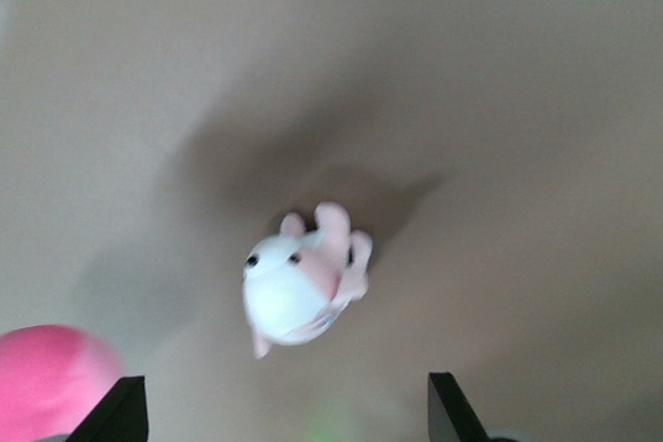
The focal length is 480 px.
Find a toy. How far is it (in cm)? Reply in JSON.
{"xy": [301, 275], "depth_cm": 47.3}
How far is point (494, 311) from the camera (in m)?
0.635
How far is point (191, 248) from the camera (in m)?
0.665
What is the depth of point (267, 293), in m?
0.472
